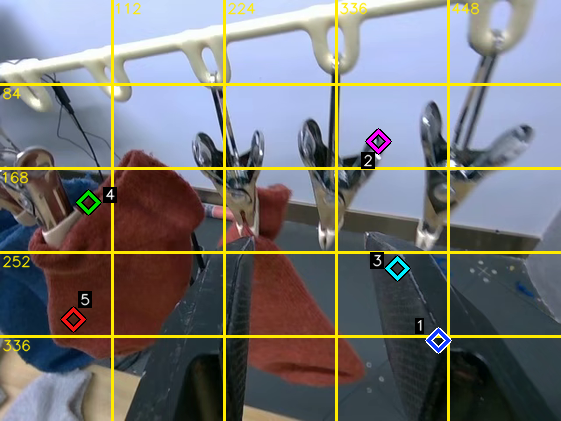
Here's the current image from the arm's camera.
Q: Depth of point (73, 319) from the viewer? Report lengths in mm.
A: roughly 202 mm
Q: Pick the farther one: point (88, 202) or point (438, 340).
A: point (88, 202)
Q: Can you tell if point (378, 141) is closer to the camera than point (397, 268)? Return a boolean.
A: false
